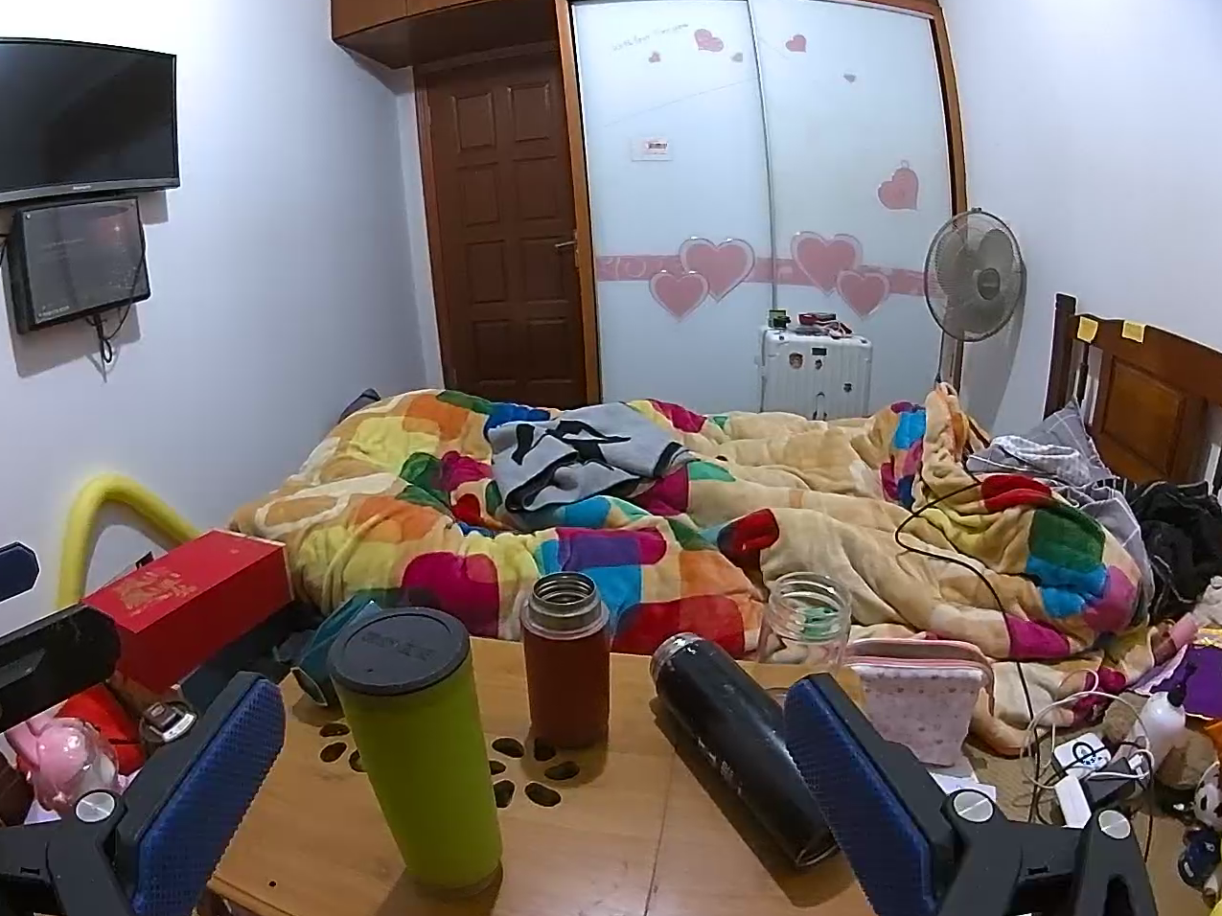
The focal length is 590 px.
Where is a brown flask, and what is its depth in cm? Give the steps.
Location: (565, 660)
Opposite edges: (524, 663), (608, 657)
Apparent size = sqrt((608 - 524)**2 + (663 - 657)**2) = 84 px
Actual size ~ 5.8 cm
Distance from the camera = focal length * actual size / apparent size = 590 * 5.8 / 84 = 40.7 cm
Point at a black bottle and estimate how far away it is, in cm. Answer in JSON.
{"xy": [741, 761], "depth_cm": 34.1}
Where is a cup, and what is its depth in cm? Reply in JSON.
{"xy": [422, 751], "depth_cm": 24.6}
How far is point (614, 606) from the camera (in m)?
0.709
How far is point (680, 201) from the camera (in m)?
1.988
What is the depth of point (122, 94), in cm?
95.1
